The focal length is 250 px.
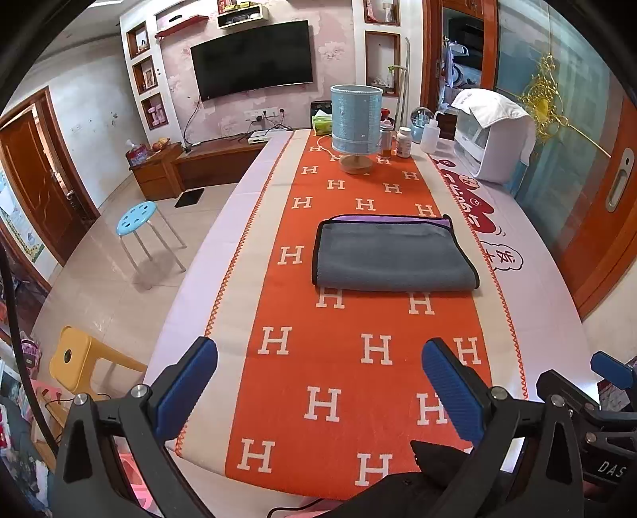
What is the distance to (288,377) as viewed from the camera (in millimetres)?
311

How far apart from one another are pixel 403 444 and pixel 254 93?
97.94 inches

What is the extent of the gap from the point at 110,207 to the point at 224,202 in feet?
6.399

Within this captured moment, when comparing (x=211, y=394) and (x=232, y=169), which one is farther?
(x=232, y=169)

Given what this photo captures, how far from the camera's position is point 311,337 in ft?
1.146

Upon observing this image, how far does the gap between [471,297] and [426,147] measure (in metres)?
0.635

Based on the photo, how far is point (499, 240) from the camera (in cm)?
46.1

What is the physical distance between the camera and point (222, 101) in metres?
1.806

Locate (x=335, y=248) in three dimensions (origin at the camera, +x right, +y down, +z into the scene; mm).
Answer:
(32, -39, 445)

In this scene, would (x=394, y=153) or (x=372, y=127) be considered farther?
(x=394, y=153)

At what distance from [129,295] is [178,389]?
1.840 m

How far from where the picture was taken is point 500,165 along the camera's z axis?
22.10 inches

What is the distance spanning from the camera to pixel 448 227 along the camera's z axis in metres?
0.475

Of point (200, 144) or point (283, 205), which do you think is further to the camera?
point (200, 144)

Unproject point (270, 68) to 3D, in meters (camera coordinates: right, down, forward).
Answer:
(-0.394, -1.716, 1.536)

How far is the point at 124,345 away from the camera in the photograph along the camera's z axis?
1.125 m

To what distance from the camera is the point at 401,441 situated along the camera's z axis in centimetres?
24.1

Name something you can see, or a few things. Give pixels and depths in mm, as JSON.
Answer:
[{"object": "grey towel", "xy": [392, 255], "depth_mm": 429}, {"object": "squeeze bottle", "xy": [430, 136], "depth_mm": 710}, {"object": "white appliance", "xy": [494, 136], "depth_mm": 492}, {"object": "blue lamp", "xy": [356, 124], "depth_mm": 523}, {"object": "orange H-patterned runner", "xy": [319, 359], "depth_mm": 327}, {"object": "blue stool", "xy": [137, 217], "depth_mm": 1134}]
